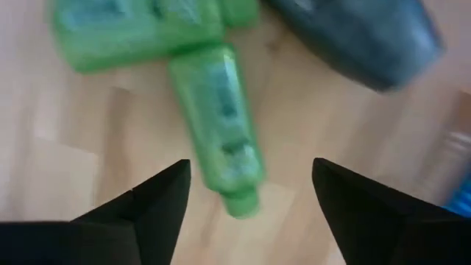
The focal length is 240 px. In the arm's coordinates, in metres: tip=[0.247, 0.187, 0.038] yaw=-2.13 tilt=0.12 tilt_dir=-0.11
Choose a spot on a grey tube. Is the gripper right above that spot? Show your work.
Grey tube: pixel (360, 37)
Where the gripper would land: (255, 157)
Offset right in the picture ≈ 0.042 m
Offset up in the picture ≈ 0.058 m
Picture right, in the arm's axes = (cos(yaw), sin(yaw)) = (cos(-2.13), sin(-2.13)) = (-0.531, -0.848)
Picture up, in the arm's axes = (-sin(yaw), cos(yaw)) = (0.848, -0.531)
Move = offset right × picture right + offset up × picture up = 0.042 × (-0.531, -0.848) + 0.058 × (0.848, -0.531) = (0.027, -0.066) m
Target = tip + move = (0.247, 0.187) + (0.027, -0.066) = (0.274, 0.121) m
Distance to move = √(0.027² + (-0.066)²) = 0.071 m
Lined up (within 0.02 m)? 0.071 ≥ 0.02, so no
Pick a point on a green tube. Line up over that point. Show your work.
Green tube: pixel (220, 126)
Where the gripper would land: (255, 157)
Offset right in the picture ≈ -0.018 m
Offset up in the picture ≈ 0.017 m
Picture right, in the arm's axes = (cos(yaw), sin(yaw)) = (cos(-2.13), sin(-2.13)) = (-0.531, -0.848)
Picture up, in the arm's axes = (-sin(yaw), cos(yaw)) = (0.848, -0.531)
Move = offset right × picture right + offset up × picture up = -0.018 × (-0.531, -0.848) + 0.017 × (0.848, -0.531) = (0.024, 0.006) m
Target = tip + move = (0.247, 0.187) + (0.024, 0.006) = (0.271, 0.193) m
Distance to move = √(0.024² + 0.006²) = 0.025 m
Lined up before moving (within 0.02 m)? 0.025 ≥ 0.02, so no
